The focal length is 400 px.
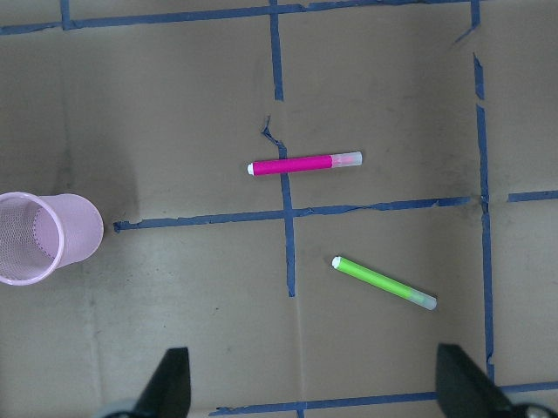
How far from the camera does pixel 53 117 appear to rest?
18.66 inches

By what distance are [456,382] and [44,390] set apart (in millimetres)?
532

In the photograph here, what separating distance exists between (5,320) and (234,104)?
1.251 feet

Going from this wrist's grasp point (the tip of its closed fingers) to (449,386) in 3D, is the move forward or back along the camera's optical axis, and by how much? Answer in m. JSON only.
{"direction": "back", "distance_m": 0.025}

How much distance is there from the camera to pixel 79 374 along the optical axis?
0.492 metres

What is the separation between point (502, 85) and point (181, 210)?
1.348 feet

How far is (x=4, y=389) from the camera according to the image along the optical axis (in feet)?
1.612

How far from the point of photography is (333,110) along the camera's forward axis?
0.479 m

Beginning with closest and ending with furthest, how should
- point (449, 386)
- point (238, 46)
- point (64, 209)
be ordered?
1. point (449, 386)
2. point (64, 209)
3. point (238, 46)

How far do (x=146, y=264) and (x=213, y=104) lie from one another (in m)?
0.208

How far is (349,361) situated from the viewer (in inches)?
19.51

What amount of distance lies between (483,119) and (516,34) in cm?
10.8

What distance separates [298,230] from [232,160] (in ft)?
0.378

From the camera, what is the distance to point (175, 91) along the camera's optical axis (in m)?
0.475

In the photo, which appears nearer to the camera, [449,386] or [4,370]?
[449,386]

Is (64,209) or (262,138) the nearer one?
(64,209)

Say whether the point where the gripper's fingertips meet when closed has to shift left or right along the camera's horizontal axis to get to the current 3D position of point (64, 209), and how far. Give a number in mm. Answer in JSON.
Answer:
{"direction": "left", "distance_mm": 235}

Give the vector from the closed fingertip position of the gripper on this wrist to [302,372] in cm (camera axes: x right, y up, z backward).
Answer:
(1.3, -14.4, -33.6)

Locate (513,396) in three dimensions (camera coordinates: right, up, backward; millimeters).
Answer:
(288, -238, -501)

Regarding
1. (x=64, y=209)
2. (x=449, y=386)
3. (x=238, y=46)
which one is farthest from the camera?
(x=238, y=46)

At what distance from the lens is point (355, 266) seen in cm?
47.8

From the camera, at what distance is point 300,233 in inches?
19.14

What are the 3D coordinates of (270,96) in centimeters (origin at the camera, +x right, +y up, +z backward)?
(-1.6, 13.1, -47.7)

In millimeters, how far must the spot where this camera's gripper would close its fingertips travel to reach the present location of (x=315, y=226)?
329

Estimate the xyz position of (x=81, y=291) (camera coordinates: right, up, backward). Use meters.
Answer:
(-0.244, -0.102, -0.486)

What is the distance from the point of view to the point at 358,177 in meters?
0.484
